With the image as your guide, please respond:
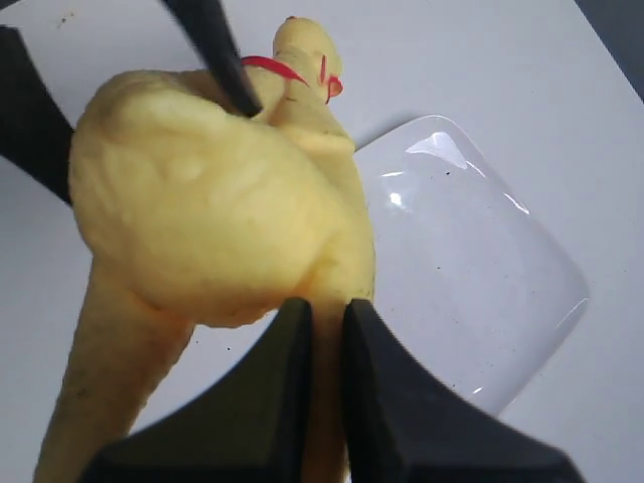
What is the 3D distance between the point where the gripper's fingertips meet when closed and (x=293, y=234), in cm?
3.2

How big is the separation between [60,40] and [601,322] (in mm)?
550

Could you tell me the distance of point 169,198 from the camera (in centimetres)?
11.3

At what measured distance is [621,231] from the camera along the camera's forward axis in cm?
52.2

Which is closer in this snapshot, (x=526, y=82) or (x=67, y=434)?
(x=67, y=434)

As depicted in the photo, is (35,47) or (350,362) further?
(35,47)

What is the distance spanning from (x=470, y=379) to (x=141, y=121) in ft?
1.246

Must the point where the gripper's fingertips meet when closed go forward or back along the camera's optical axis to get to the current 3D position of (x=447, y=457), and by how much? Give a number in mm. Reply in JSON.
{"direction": "back", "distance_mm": 66}

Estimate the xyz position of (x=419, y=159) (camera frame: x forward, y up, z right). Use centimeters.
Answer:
(47.5, 6.0, 9.4)

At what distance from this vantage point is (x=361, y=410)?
2.72 inches

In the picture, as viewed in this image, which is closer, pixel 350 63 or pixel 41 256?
pixel 41 256

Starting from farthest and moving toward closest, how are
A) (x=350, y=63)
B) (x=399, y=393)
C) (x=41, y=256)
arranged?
1. (x=350, y=63)
2. (x=41, y=256)
3. (x=399, y=393)

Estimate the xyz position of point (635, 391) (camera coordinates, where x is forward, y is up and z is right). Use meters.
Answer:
(0.462, -0.157, 0.290)

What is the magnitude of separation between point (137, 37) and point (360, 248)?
394 mm

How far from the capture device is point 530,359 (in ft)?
1.435

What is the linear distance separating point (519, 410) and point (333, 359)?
392mm

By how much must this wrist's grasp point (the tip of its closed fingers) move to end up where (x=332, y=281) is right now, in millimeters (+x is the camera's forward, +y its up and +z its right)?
(4, 19, 1)

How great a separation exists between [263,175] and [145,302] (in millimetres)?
43

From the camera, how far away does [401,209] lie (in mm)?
450

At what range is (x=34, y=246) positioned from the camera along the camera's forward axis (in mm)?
369

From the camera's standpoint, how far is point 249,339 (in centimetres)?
38.2

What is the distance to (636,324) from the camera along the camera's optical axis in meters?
0.488

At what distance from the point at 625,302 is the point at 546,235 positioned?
10.5 cm

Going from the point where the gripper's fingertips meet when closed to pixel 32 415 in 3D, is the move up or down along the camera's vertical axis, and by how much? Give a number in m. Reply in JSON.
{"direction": "down", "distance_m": 0.094}

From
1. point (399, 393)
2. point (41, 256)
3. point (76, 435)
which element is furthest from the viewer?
point (41, 256)

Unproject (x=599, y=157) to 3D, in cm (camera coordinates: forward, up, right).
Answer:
(55.0, 7.1, 30.6)

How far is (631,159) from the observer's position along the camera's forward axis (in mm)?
563
